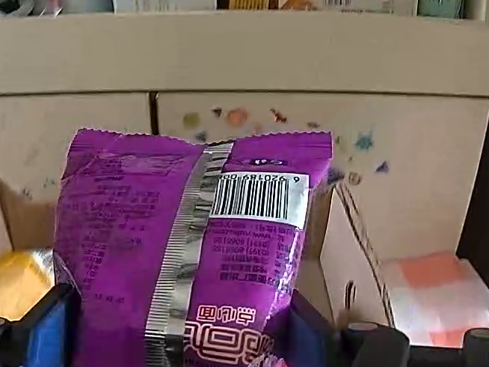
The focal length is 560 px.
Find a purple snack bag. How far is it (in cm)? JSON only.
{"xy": [176, 240], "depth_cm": 13.4}
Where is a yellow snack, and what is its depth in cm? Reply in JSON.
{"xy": [14, 280], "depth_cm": 33.6}
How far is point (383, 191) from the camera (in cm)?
42.9
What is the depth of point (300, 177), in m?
0.141
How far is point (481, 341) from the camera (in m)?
0.081
